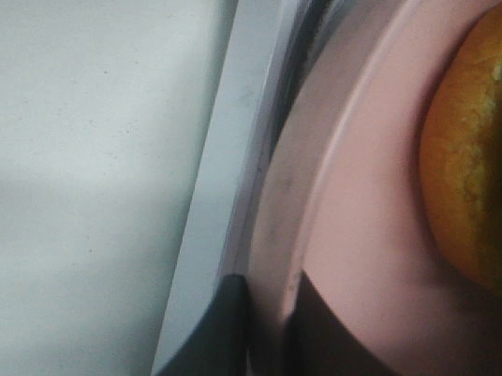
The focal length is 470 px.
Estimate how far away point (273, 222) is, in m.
0.10
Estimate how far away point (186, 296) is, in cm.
18.4
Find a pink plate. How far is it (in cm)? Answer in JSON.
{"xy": [366, 213], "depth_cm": 14.3}
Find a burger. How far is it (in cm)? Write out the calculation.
Pixel: (474, 166)
Edges: (485, 14), (485, 287)
Size in pixels = 287 - 14 = 273 px
True size ≈ 8.4 cm
Distance = focal length * true size / size in pixels = 470 * 8.4 / 273 = 14.5 cm
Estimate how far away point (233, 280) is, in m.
0.11
